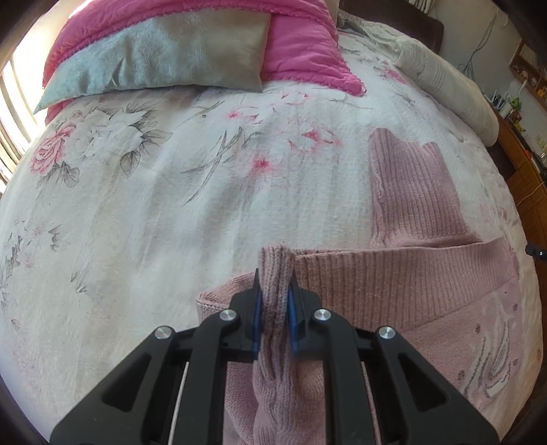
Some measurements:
What's the distance to the point at (x=268, y=383) from the camera position? (Unit: cm) Number only.
=> 9.2
In the actual world, the point at (x=268, y=383) is how far from the point at (x=418, y=305)? (Unit: cm) Number only.
=> 14.0
Is the point at (x=156, y=314) more in the foreground than the point at (x=144, y=206)? (yes/no)
=> Yes
From where this photo was taken, how far away is the point at (x=387, y=105)? (Unit: cm) Number only.
=> 26.9
For this photo, is the point at (x=216, y=266) or the point at (x=395, y=214) closer to the camera?
=> point at (x=216, y=266)
Now find how far the point at (x=156, y=314) is from the point at (x=387, y=105). (Unit: cm) Number only.
=> 41.2
What's the depth to the point at (x=418, y=305)? (Unit: cm) Number only.
=> 14.1
